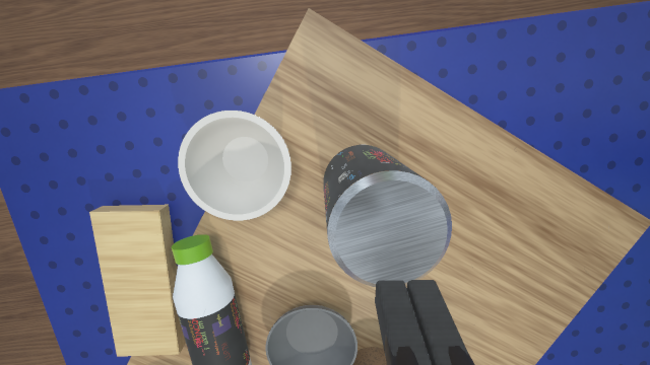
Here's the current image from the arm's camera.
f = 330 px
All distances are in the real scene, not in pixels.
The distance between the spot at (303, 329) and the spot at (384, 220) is 8 inches.
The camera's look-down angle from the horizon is 77°.
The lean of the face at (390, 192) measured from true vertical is 90°.
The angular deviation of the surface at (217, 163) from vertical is 42°.
